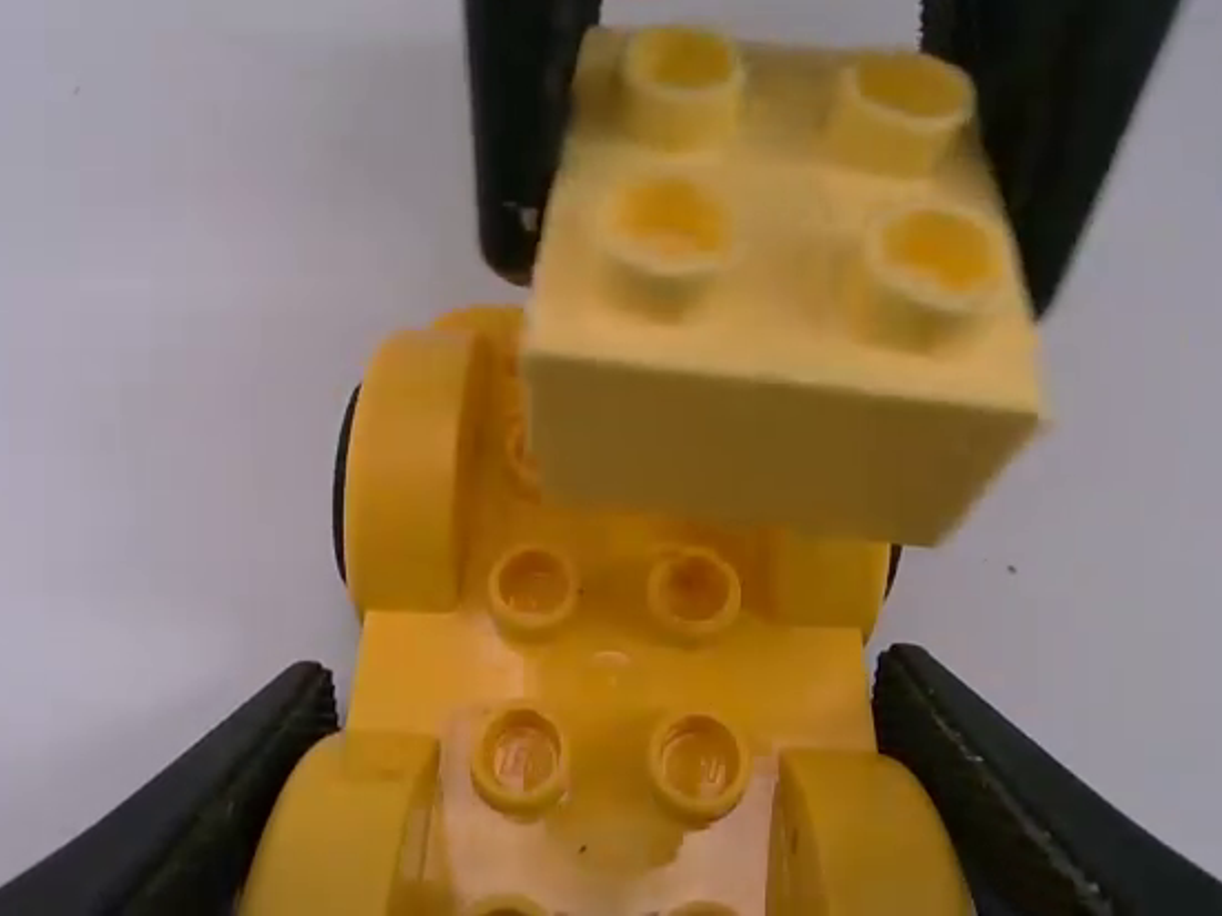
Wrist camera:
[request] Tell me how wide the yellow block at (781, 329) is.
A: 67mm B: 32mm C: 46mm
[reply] B
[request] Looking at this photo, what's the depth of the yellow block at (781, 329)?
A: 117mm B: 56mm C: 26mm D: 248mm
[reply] B
